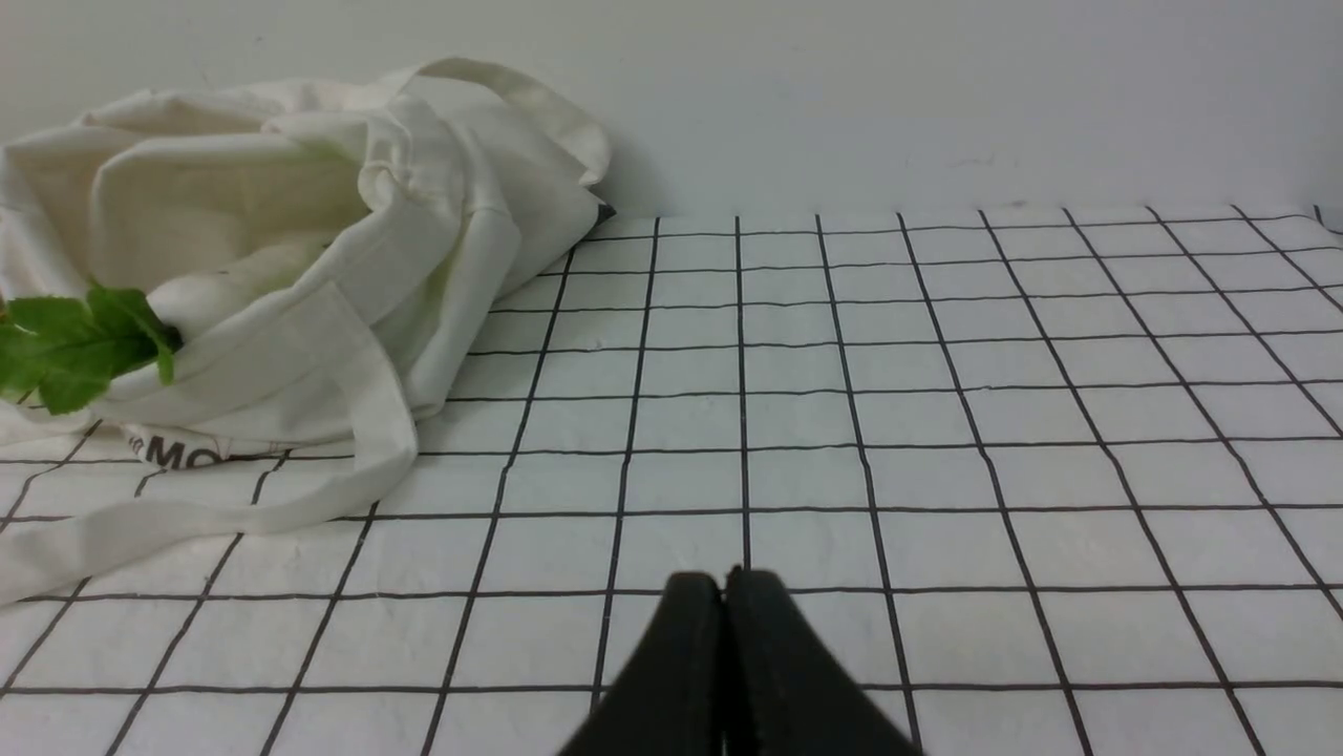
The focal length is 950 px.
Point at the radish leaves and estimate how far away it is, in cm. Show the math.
Pixel: (72, 340)
Edges: (78, 299), (96, 397)
Size in the image = sqrt((96 - 78)^2 + (397 - 299)^2) = 100 px
Physical size: about 4.1 cm
Depth = focal length * physical size / size in the image = 950 * 4.1 / 100 = 38.9 cm
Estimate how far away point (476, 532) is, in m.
0.361
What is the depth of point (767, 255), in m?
0.532
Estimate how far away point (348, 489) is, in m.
0.366
